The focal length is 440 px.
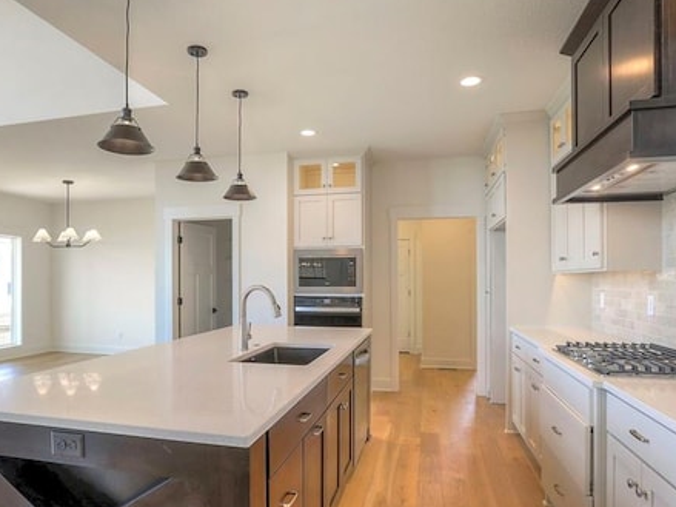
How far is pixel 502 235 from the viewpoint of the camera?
4818 mm

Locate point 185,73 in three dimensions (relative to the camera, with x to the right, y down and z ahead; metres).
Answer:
(-1.04, -1.21, 3.00)

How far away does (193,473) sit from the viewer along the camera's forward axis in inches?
46.1

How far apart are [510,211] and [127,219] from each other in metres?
6.21

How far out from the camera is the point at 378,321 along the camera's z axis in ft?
17.0

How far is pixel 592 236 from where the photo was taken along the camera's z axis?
2.84 m

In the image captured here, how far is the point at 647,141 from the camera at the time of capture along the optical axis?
1703 mm

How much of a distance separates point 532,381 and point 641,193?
1.29 m

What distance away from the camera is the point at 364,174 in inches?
190

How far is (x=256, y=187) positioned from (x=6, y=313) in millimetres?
5389

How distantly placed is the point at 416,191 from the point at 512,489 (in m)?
3.37

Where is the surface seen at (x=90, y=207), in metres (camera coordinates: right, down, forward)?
(-4.37, -0.80, 7.57)

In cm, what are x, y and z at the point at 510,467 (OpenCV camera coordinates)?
(118, 148, 304)

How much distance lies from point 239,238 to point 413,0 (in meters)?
3.13

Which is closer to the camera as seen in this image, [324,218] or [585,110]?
[585,110]

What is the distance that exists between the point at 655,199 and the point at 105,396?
2947 mm

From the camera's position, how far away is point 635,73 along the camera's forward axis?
194 centimetres

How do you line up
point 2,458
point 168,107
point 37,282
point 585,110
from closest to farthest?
point 2,458, point 585,110, point 168,107, point 37,282

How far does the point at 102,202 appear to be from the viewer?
24.7 feet

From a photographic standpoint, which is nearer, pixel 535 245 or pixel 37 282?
pixel 535 245

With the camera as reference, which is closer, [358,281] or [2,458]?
[2,458]

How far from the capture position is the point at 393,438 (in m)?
3.58

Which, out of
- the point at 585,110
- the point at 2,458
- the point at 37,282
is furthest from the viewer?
the point at 37,282
